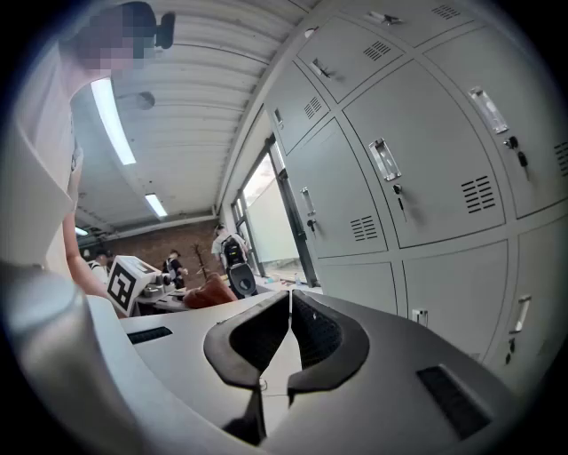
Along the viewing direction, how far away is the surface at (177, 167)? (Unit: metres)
1.949
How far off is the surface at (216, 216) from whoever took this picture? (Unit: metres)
3.755
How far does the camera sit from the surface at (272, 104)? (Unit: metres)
0.543
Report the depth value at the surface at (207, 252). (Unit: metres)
3.563
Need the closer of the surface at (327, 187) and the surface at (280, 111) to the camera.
surface at (327, 187)
